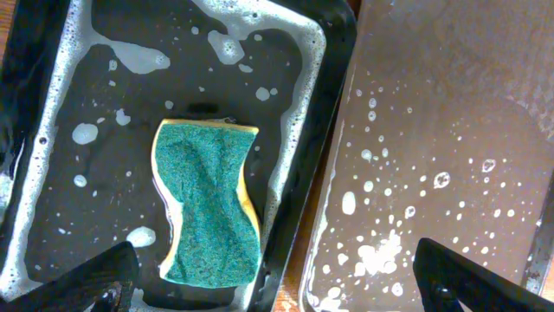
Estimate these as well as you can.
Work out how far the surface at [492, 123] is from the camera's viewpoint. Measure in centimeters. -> 29.0 centimeters.
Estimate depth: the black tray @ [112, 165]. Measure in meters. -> 0.201 meters.
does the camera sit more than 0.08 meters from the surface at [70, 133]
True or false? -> True.
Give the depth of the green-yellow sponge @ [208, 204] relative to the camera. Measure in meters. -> 0.198 meters.
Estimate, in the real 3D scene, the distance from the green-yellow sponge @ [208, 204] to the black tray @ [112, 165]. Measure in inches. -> 3.0 inches.
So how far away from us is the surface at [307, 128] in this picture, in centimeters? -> 23.0 centimeters.
